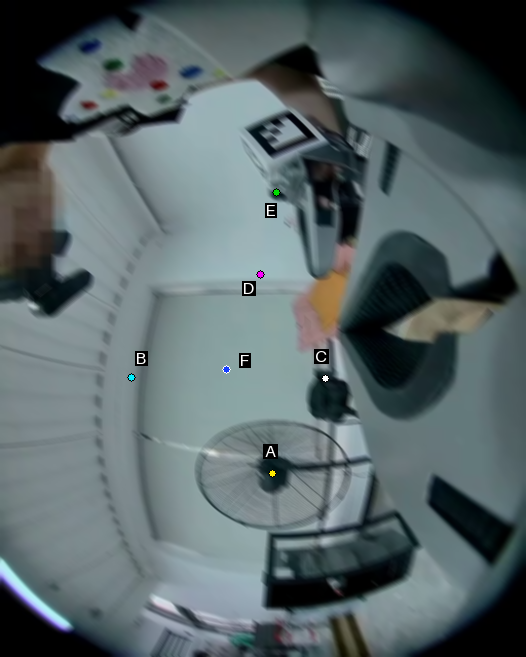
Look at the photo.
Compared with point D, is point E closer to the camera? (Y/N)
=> Y
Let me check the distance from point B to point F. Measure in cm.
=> Best guess: 115 cm.
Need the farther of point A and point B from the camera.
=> That would be point B.
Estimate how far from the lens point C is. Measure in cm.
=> The depth is 132 cm.
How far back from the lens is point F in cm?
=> Approximately 154 cm.
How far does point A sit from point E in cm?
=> The distance is about 105 cm.
